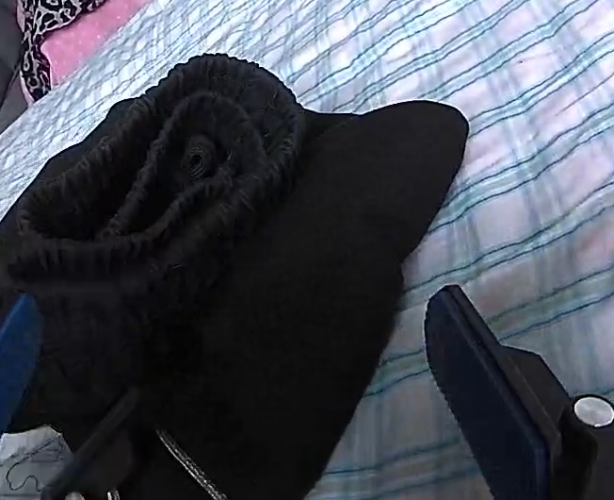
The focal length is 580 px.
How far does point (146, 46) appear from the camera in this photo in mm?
658

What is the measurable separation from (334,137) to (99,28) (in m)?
1.04

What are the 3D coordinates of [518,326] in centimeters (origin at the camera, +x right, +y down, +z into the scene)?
(6.0, 2.3, 15.8)

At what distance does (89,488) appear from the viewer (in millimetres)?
159

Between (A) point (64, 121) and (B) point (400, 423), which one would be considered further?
(A) point (64, 121)

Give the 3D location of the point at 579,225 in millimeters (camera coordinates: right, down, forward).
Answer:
(84, -4, 166)

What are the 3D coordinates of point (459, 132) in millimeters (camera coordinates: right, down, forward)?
(59, -43, 215)

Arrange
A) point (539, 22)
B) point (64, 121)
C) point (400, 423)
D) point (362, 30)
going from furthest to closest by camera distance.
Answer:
1. point (64, 121)
2. point (362, 30)
3. point (539, 22)
4. point (400, 423)

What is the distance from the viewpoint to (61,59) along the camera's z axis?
111.4 centimetres

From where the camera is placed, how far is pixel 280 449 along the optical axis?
0.555 feet

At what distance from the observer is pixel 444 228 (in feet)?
0.69

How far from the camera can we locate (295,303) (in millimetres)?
188

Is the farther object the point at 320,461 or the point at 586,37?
the point at 586,37

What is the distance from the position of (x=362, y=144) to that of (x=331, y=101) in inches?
4.34

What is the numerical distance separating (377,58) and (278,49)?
0.13m

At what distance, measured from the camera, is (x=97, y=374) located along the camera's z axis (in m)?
0.18

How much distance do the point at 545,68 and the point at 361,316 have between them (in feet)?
0.41

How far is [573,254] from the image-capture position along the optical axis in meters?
0.16

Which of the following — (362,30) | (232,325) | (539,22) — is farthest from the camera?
(362,30)

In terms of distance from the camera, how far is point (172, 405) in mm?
182

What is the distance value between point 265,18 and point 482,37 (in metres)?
0.29

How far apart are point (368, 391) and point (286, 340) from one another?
0.101ft

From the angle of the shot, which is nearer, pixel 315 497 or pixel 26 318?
pixel 26 318
